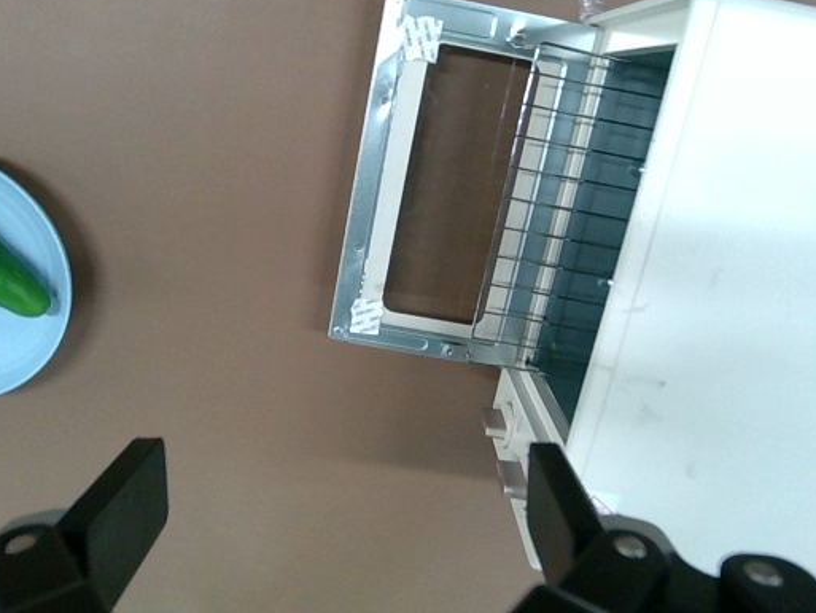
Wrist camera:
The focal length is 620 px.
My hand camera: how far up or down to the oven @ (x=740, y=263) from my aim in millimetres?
Should be 12 mm up.
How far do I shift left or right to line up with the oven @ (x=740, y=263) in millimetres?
My estimate is 198 mm right.
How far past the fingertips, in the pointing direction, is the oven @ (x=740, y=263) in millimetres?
That'd be 185 mm.
